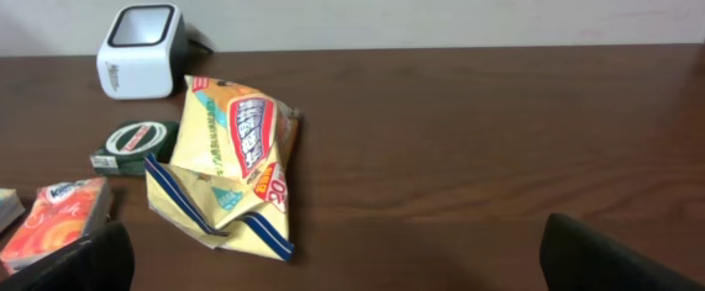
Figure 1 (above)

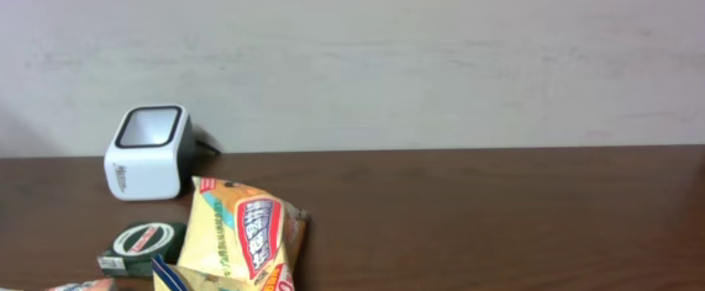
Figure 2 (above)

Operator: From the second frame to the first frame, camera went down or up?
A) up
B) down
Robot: B)
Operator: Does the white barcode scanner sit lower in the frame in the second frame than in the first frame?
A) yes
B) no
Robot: A)
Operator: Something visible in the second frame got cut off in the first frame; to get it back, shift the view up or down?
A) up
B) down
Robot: A)
